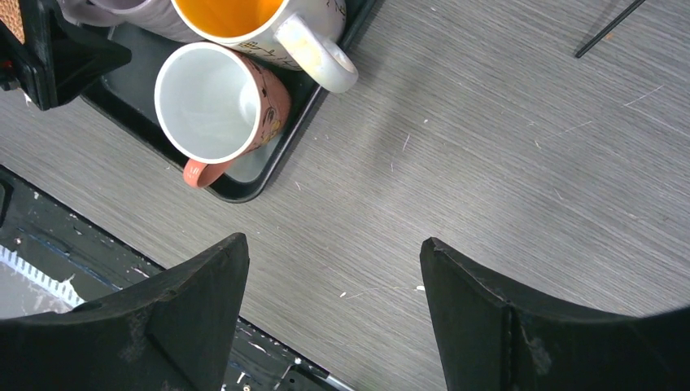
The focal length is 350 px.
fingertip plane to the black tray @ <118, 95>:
244 millimeters
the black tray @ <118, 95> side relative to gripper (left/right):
left
